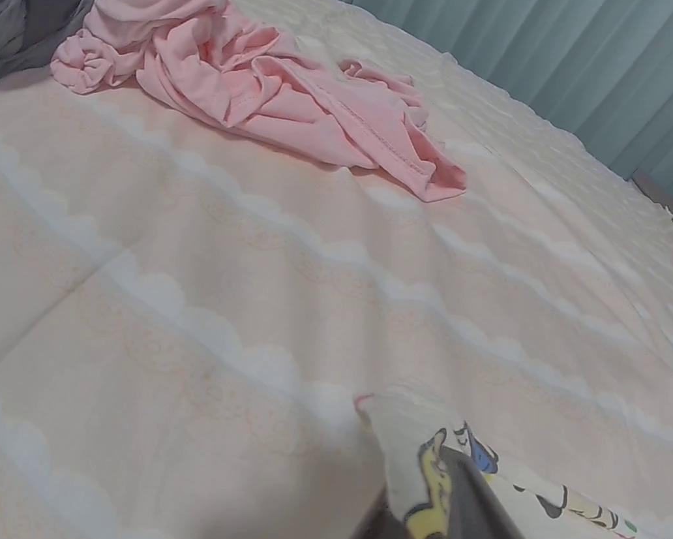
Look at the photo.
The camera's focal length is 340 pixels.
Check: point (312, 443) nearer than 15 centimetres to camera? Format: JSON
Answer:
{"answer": true}
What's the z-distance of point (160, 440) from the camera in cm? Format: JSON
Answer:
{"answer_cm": 10.4}
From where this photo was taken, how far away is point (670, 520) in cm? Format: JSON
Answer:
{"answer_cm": 10.3}
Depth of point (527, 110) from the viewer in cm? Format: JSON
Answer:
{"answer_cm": 73.5}
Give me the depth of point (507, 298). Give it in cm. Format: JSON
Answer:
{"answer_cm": 20.0}
